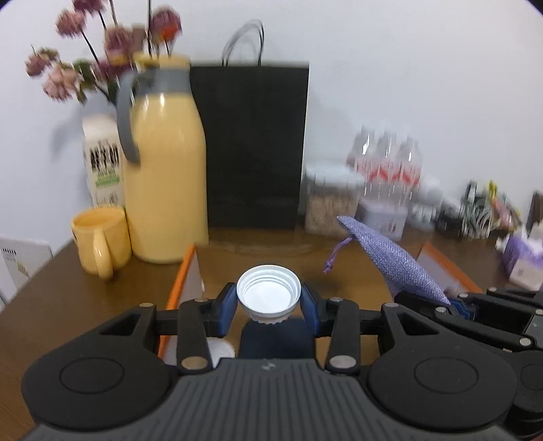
Q1. Check whether the open cardboard box at 190,271 lies at a greater depth than point 251,142. (Y/N)
A1. N

Q2. Check whether point 104,184 lies at a greater depth than point 340,255. (Y/N)
A2. Y

Q3. Check whether point 429,321 lies at a greater depth than point 220,275. (Y/N)
A3. N

Q4. Check whether point 255,147 lies at a greater depth than point 153,294. (Y/N)
A4. Y

Q5. How far apart are point 251,142 and the open cardboard box at 190,271 in real space, point to point, in cm? Leave out the unit.
A5. 28.1

Q6. Please give distance of point 255,147 from point 104,184. (Unit: cm) Leave out the unit.
A6. 29.4

Q7. Straight-line distance, point 340,255 to point 429,321, in cm? Leave out the unit.
A7. 24.2

